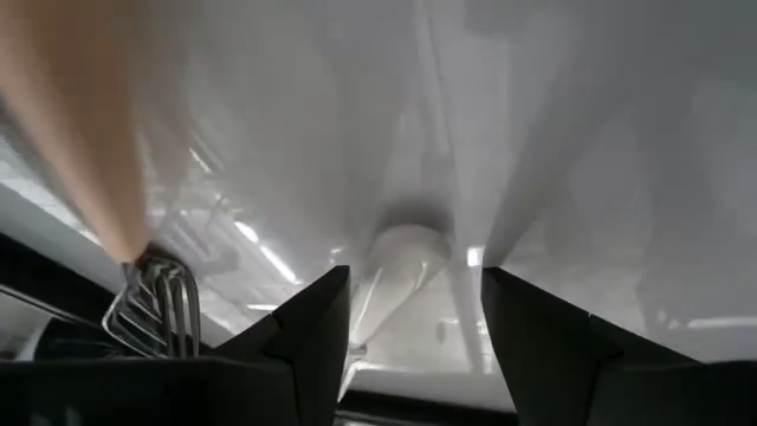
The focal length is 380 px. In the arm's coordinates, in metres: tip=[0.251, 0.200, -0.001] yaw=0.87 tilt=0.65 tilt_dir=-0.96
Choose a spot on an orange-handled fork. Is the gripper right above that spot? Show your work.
Orange-handled fork: at (149, 301)
Where the gripper would land: (418, 276)
Offset right in the image ≈ -0.106 m
Offset up in the image ≈ -0.045 m
Image right, in the arm's axes = (cos(yaw), sin(yaw)) = (cos(0.87), sin(0.87)) = (0.645, 0.764)
Image up, in the arm's axes = (-sin(yaw), cos(yaw)) = (-0.764, 0.645)
Move = offset right × image right + offset up × image up = -0.106 × (0.645, 0.764) + (-0.045) × (-0.764, 0.645) = (-0.034, -0.110) m
New position = tip + move = (0.251, 0.200) + (-0.034, -0.110) = (0.217, 0.090) m
Distance to move = √((-0.034)² + (-0.110)²) = 0.115 m
Lined up (within 0.02 m)? 0.115 ≥ 0.02, so no
